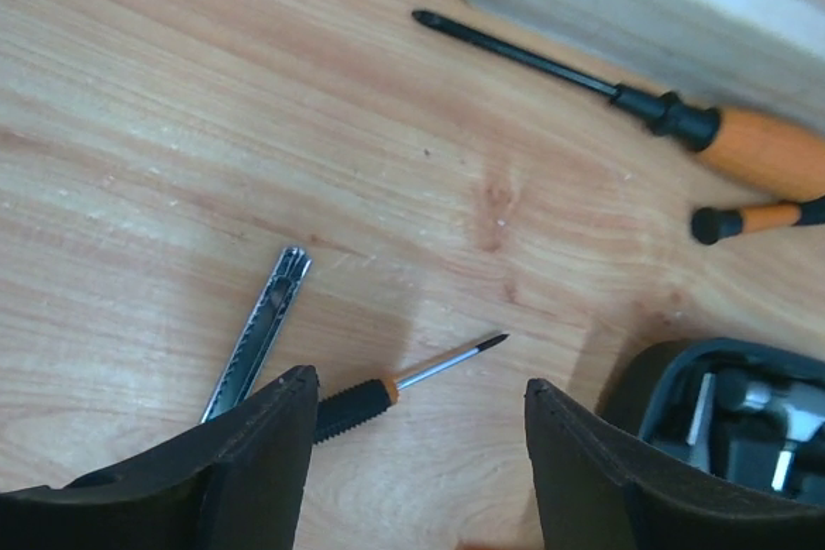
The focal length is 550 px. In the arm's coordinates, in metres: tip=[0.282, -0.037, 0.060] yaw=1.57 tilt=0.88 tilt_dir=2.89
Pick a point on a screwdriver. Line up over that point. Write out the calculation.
Screwdriver: at (756, 148)
Spot straight below the gripper: (379, 362)
Gap right in the picture ≈ 0.142 m
Gap up in the picture ≈ 0.084 m
Picture right, in the arm's axes = (cos(yaw), sin(yaw)) = (cos(1.57), sin(1.57)) = (0.001, 1.000)
Picture up, in the arm's axes = (-sin(yaw), cos(yaw)) = (-1.000, 0.001)
Move = gap right × picture right + gap up × picture up = 0.142 × (0.001, 1.000) + 0.084 × (-1.000, 0.001) = (-0.084, 0.142) m
Target = tip + move = (0.282, -0.037) + (-0.084, 0.142) = (0.198, 0.105) m
Length of the move = √((-0.084)² + 0.142²) = 0.165 m
Lined up before the move (within 0.02 m)? 0.165 ≥ 0.02, so no
